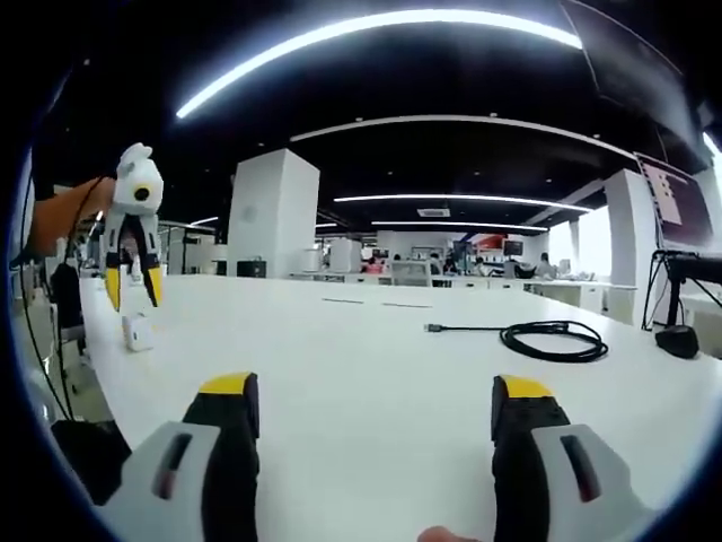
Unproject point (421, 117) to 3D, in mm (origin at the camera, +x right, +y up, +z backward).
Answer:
(568, 1916, -2402)

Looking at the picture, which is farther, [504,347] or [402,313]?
[402,313]

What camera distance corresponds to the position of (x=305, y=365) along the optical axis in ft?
0.705

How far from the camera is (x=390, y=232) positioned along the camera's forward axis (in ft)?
19.819

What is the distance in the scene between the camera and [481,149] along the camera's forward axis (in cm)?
305.9

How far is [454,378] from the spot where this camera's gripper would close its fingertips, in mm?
93

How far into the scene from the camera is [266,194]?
3.078 metres

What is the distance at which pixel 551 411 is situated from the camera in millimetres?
62

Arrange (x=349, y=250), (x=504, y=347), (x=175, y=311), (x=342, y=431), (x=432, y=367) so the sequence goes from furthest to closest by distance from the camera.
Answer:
(x=349, y=250)
(x=175, y=311)
(x=504, y=347)
(x=432, y=367)
(x=342, y=431)

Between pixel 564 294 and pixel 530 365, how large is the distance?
9.671ft

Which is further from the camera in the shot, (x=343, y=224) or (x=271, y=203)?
(x=343, y=224)

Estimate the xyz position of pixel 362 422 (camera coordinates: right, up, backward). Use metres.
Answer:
(-0.007, -0.092, -0.129)

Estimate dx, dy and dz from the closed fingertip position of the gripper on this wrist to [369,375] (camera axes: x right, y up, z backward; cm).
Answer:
(-1.6, -3.4, -7.3)

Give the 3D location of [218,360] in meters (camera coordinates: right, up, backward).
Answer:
(-0.159, -0.086, -0.193)

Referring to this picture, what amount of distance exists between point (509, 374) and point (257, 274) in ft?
10.460

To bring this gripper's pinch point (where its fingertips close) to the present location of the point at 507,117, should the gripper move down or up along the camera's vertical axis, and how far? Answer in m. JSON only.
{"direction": "up", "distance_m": 1.982}

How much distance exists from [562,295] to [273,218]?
12.855 feet

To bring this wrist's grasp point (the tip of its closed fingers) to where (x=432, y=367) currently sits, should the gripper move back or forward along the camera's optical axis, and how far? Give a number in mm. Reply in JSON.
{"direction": "forward", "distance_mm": 90}

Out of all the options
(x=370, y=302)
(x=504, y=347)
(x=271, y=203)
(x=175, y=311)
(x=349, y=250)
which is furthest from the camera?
(x=271, y=203)

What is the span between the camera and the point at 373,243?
6236mm

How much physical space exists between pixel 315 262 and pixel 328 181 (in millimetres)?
2395

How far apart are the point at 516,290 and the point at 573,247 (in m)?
5.394

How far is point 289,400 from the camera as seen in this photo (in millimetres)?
149

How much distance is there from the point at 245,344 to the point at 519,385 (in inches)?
11.00

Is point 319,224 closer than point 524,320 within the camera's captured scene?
No

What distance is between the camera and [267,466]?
79mm

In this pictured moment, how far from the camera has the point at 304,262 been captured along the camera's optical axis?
10.104ft
